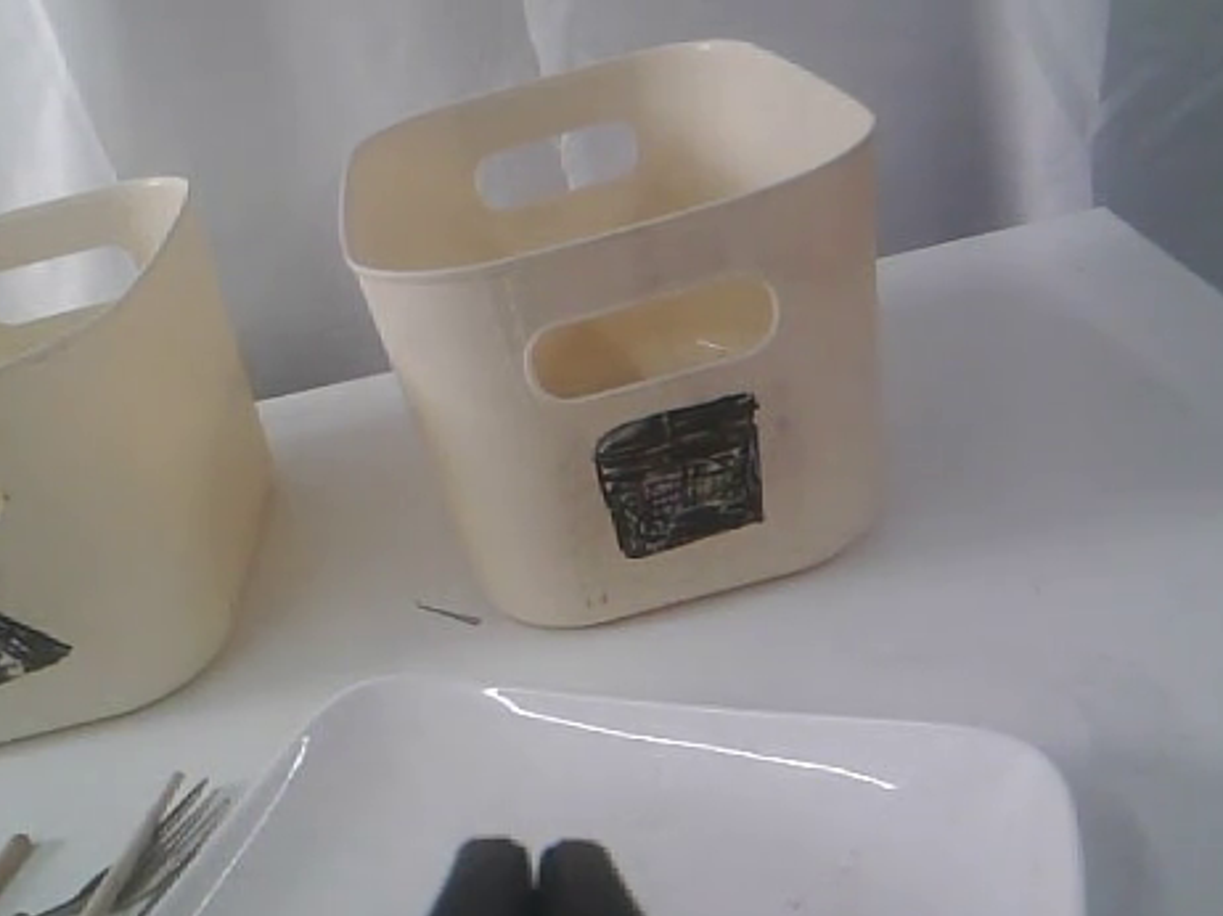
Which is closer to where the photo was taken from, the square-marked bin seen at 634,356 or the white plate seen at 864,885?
the white plate
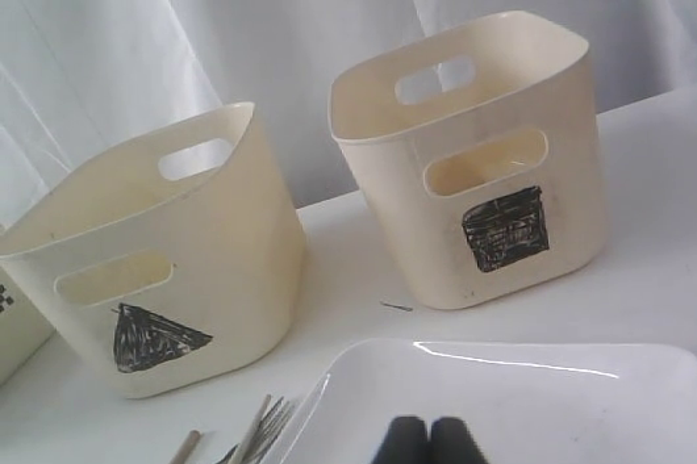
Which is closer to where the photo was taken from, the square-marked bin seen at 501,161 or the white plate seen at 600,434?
the white plate
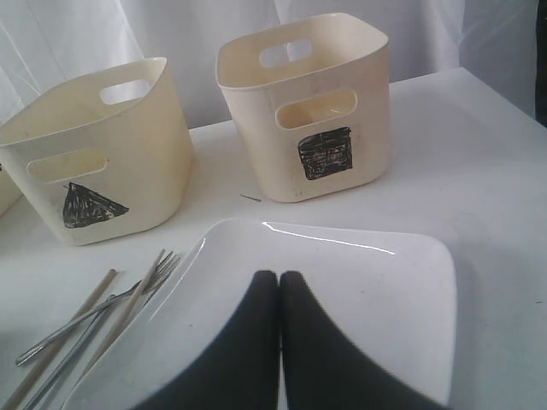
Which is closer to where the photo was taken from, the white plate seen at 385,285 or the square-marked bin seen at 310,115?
the white plate
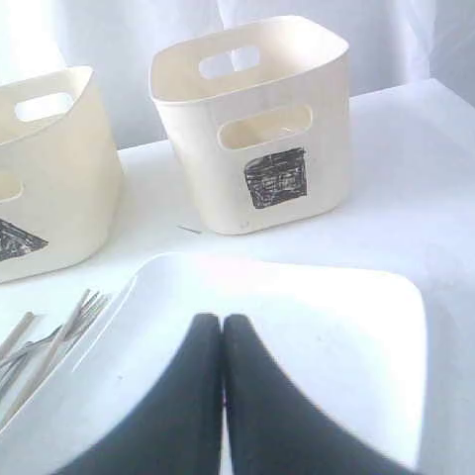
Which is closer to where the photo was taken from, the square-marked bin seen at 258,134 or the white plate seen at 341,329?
the white plate
